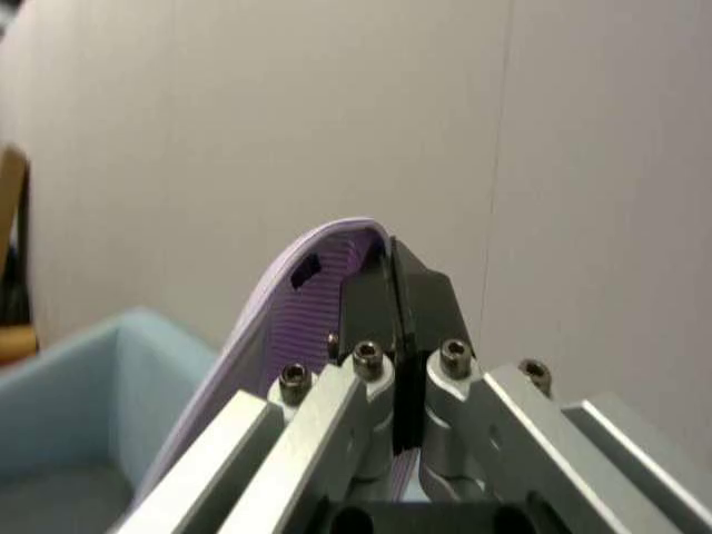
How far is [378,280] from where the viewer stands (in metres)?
0.130

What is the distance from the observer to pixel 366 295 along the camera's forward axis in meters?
0.123

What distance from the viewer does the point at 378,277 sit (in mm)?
132
